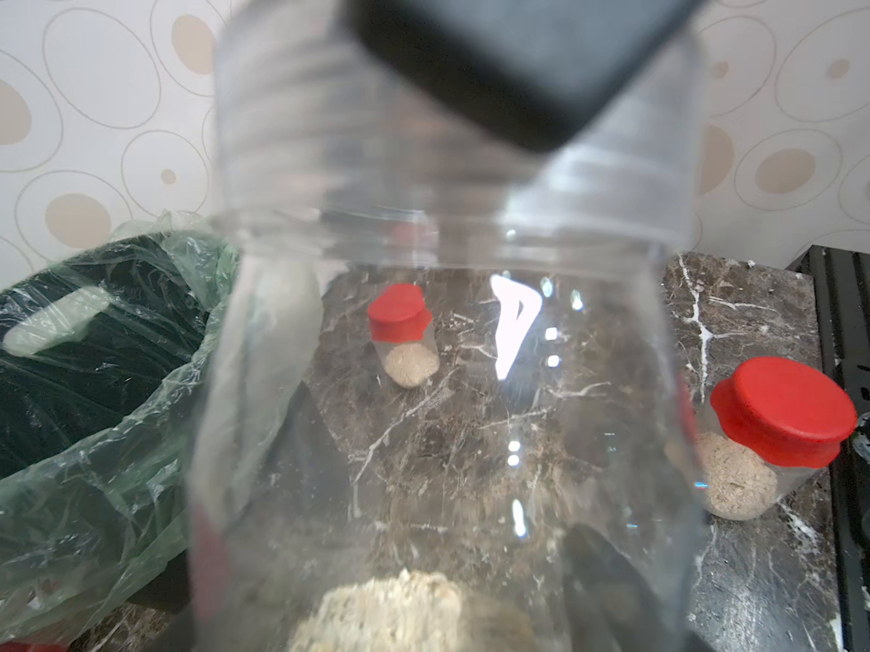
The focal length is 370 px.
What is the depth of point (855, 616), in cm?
26.5
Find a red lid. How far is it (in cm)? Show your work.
Position in the image: (784, 411)
Endpoints: (756, 452), (810, 367)
Apparent span = √((810 − 756)² + (452 − 367)²) = 101 px
Real span ≈ 7.1 cm
Depth = focal length × real span ÷ apparent span = 370 × 7.1 ÷ 101 = 26.0 cm
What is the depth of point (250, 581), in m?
0.268
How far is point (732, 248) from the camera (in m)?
0.586
